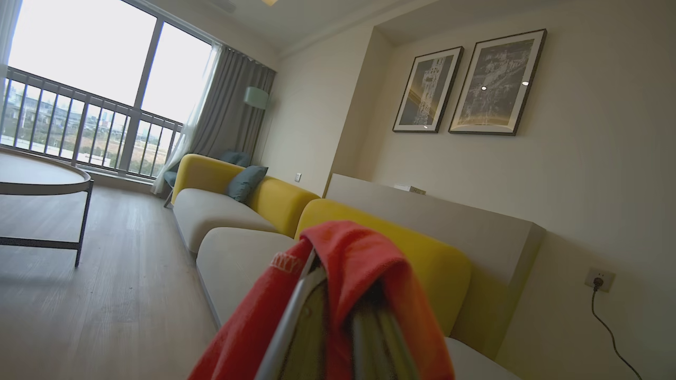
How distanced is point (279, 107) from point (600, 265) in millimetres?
3024

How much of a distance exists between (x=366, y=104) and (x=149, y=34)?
8.414ft

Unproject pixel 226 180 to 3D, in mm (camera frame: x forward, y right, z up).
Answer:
(2567, -1097, 95)

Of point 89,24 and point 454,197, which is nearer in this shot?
point 454,197

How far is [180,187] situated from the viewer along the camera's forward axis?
2416 millimetres

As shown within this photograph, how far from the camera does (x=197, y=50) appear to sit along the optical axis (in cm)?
304.7

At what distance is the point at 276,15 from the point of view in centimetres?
258.5

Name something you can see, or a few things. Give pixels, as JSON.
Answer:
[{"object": "clothing", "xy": [369, 254]}]

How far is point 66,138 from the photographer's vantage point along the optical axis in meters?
2.590

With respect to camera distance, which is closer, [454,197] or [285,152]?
[454,197]

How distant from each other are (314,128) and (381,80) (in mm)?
720

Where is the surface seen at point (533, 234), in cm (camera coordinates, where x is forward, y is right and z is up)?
(103.7, 78.2, -17.7)

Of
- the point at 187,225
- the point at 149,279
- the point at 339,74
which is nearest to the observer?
the point at 149,279

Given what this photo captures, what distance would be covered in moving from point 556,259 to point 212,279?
1474 millimetres

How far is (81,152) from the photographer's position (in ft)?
8.818

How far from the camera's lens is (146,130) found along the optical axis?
2.986m

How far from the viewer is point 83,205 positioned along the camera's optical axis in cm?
199.2

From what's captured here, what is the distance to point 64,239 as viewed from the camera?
143.3cm
